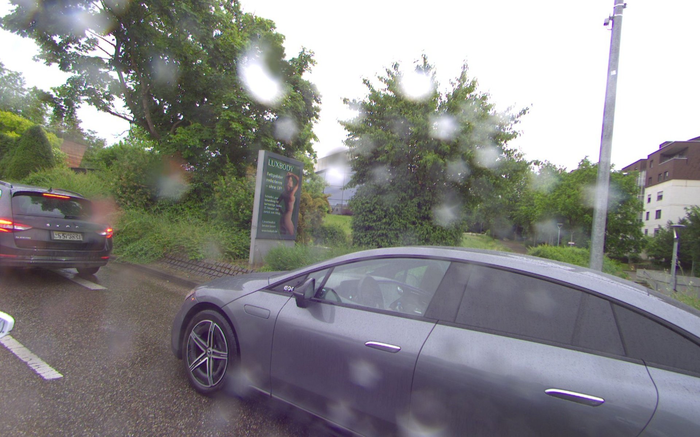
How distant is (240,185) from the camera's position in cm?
1034

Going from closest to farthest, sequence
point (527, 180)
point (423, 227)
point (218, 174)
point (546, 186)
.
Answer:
point (423, 227) < point (527, 180) < point (218, 174) < point (546, 186)

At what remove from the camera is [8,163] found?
68.2 ft

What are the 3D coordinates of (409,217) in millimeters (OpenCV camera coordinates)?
(1164, -195, 7157)

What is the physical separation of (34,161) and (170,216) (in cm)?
1703

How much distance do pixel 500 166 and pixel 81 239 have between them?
7614 mm

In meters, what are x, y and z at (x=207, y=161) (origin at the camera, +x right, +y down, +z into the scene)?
(-4.59, -2.07, 11.49)

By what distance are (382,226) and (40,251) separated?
5683 millimetres

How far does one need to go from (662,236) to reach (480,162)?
57.2m

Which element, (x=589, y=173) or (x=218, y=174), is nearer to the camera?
(x=218, y=174)

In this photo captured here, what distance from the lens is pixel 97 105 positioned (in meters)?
14.2

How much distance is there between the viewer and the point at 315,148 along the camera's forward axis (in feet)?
87.3

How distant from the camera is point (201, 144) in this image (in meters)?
10.6

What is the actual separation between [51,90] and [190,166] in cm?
760

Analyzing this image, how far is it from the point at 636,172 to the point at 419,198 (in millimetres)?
40930

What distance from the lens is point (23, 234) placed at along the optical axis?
5.30 m

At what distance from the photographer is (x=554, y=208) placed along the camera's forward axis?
3983 centimetres

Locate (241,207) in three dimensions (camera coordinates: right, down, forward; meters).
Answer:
(-2.98, -0.55, 9.75)

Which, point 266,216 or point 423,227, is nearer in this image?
point 423,227

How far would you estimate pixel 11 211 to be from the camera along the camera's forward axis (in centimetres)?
526

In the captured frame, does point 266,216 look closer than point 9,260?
No

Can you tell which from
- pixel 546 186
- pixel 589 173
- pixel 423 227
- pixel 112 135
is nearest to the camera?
pixel 423 227

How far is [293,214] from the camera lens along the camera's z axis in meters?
9.13
